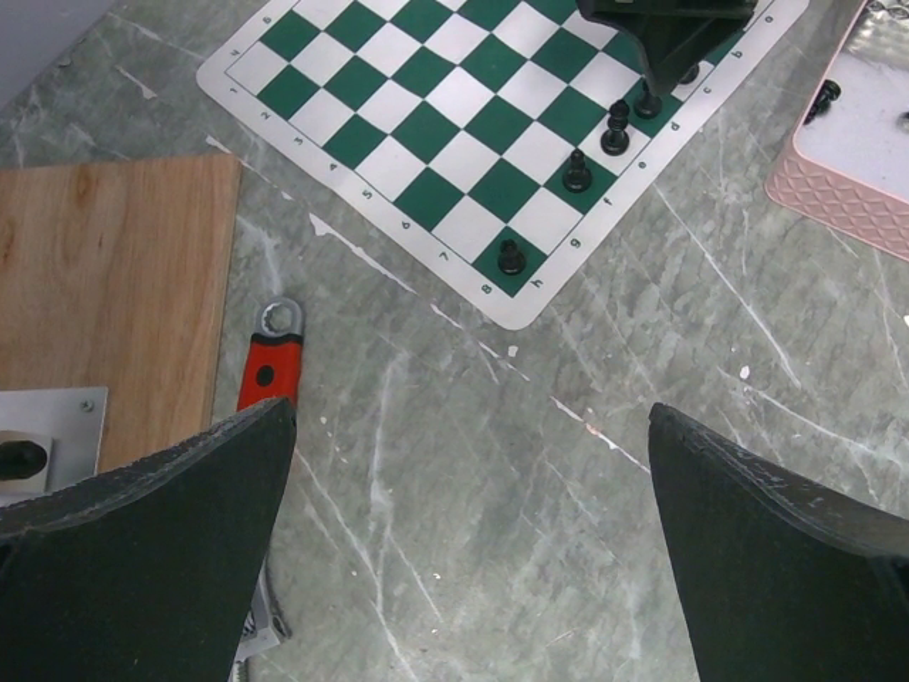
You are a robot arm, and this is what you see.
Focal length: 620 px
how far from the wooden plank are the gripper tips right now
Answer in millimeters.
The gap is 403 mm.
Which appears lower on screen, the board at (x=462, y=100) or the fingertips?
The fingertips are lower in the 2D image.
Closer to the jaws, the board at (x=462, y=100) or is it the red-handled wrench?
The red-handled wrench sits closer.
